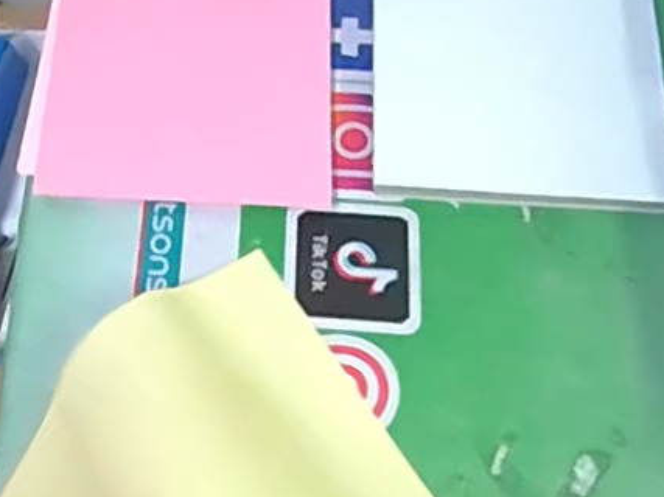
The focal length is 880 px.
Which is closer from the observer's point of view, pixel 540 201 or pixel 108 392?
pixel 108 392

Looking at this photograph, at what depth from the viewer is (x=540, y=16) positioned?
26.47 inches

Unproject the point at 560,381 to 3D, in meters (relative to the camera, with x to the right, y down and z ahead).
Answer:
(0.151, 0.089, 0.619)

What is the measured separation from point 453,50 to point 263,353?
270 mm

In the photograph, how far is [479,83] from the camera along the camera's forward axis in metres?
0.668

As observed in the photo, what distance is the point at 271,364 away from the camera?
0.590 metres

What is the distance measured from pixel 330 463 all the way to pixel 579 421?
167 mm

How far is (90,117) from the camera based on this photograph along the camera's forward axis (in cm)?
64.7

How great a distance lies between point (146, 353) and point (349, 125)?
0.763 feet

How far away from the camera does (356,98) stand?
0.673 metres

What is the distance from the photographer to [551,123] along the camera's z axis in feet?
2.170

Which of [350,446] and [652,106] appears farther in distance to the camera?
[652,106]

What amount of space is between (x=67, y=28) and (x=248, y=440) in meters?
0.347

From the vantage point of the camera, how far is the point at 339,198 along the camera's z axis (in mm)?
643

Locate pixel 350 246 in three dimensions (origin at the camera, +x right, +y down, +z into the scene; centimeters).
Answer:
(1.2, -0.2, 63.4)

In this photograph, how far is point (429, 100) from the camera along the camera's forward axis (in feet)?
2.178

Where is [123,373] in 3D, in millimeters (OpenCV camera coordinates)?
(-135, 81, 558)

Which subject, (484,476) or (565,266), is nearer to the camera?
(484,476)

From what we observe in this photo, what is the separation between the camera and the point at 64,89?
64.9 cm

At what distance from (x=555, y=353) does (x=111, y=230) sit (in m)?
0.319

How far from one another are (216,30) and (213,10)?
0.057ft
